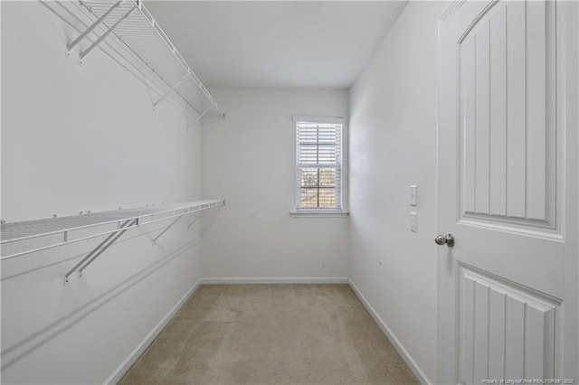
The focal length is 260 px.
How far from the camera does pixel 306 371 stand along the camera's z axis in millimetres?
1757

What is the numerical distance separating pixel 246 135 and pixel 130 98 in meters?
1.71

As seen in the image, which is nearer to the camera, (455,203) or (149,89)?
(455,203)

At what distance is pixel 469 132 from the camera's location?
1.15m

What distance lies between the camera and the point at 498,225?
3.31ft

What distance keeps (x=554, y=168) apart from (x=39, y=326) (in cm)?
195

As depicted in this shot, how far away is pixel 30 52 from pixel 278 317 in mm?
2435

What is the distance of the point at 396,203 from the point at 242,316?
1.74 metres

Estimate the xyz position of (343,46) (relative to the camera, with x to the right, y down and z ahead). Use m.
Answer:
(0.48, -1.30, 2.36)

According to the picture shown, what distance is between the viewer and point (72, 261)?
1263 millimetres

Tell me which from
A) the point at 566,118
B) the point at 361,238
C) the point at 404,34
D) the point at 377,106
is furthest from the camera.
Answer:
the point at 361,238

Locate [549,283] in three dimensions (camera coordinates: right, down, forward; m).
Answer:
(0.80, 0.28, 0.81)

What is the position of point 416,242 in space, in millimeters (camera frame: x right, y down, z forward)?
(821, 324, 1707)

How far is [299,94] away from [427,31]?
6.49 ft

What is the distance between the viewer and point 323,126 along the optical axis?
3.48 metres

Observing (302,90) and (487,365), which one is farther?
(302,90)

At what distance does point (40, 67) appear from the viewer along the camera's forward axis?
3.57 ft

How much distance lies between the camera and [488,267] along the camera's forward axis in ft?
3.42

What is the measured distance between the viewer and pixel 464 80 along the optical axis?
1.18m

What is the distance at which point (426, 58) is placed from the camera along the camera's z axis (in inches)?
62.2

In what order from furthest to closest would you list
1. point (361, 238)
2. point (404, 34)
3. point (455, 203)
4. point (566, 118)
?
point (361, 238), point (404, 34), point (455, 203), point (566, 118)

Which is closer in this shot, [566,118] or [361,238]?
[566,118]

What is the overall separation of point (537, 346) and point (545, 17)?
1.05 metres
